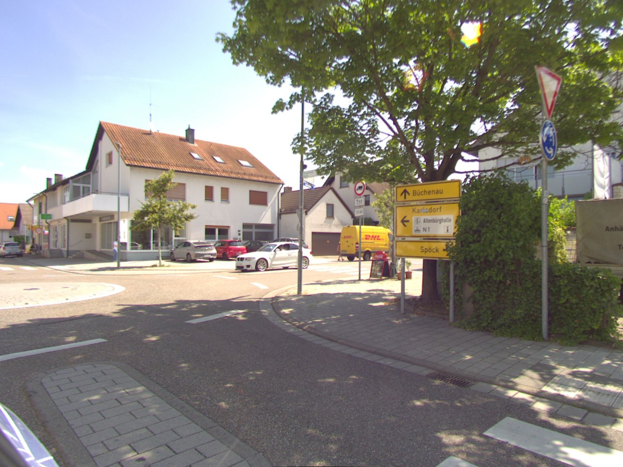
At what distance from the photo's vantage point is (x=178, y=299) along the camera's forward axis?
1038 cm

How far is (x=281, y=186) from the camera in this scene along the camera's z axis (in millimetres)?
35650

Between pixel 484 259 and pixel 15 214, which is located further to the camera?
pixel 15 214

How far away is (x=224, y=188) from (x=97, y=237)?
12060 mm

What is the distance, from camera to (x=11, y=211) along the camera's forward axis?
3142 inches

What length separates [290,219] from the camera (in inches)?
1375

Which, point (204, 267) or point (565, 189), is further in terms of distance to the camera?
point (204, 267)

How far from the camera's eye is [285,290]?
41.6 ft

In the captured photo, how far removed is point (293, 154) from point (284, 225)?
2739 centimetres

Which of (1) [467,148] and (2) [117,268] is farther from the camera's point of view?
(2) [117,268]

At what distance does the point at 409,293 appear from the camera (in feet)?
37.5

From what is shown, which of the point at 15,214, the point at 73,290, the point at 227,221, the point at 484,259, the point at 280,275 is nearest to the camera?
the point at 484,259

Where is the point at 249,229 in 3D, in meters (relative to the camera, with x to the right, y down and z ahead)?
(-5.42, -0.39, 34.47)

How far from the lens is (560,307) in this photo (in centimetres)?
600

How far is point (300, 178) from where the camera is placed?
429 inches

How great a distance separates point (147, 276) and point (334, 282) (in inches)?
350

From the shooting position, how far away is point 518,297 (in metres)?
6.39

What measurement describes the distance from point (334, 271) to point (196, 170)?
16.4 meters

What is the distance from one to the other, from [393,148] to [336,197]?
26.3 metres

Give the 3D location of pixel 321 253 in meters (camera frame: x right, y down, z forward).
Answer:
(0.92, 1.80, 34.97)

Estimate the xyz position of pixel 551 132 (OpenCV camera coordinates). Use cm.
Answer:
(366, -150, 582)

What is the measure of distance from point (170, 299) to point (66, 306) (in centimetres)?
228

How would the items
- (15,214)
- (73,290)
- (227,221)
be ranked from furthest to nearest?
(15,214) > (227,221) > (73,290)
